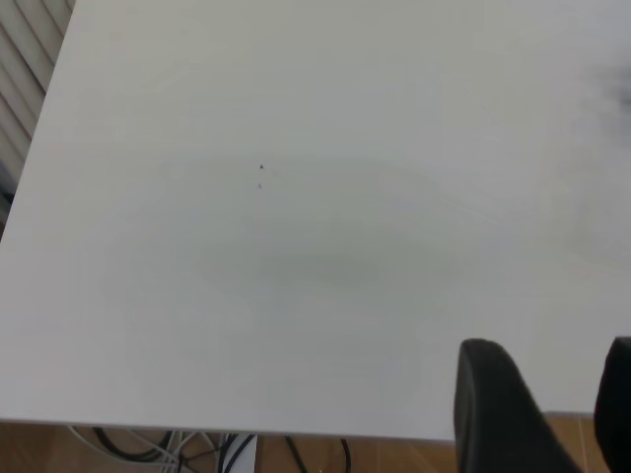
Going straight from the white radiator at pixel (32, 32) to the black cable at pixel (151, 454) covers 106.8 centimeters.
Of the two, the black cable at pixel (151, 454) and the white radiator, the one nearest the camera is the white radiator.
